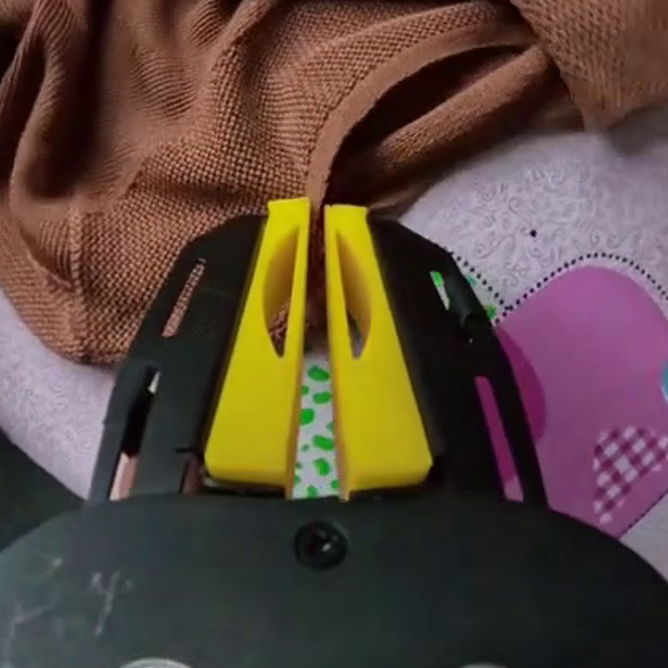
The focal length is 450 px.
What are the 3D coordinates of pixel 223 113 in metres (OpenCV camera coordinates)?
(-0.052, -0.100, 0.184)

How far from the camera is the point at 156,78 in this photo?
0.196 meters

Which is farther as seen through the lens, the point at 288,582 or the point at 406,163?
the point at 406,163

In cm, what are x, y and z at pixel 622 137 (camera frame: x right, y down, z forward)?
(15.2, -9.0, 18.6)

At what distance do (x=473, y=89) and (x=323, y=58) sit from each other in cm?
7.4

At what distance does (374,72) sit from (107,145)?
145mm

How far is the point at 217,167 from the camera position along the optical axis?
0.187m

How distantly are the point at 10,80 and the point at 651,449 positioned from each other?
0.387m

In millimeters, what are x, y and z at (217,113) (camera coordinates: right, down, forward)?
(-55, -100, 184)

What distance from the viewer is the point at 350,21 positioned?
186 millimetres

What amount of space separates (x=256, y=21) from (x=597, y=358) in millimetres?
239

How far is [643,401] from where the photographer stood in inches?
7.82

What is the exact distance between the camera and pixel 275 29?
0.188 m

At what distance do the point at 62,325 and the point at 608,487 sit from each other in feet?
0.946

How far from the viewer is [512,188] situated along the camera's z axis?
195 mm

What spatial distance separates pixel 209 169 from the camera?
0.187m

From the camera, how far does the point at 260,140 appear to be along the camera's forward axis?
0.189m

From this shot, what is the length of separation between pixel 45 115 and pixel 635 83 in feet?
0.963

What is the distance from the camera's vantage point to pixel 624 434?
0.660ft

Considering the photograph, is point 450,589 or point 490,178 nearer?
point 450,589

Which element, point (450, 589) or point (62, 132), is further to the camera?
point (62, 132)
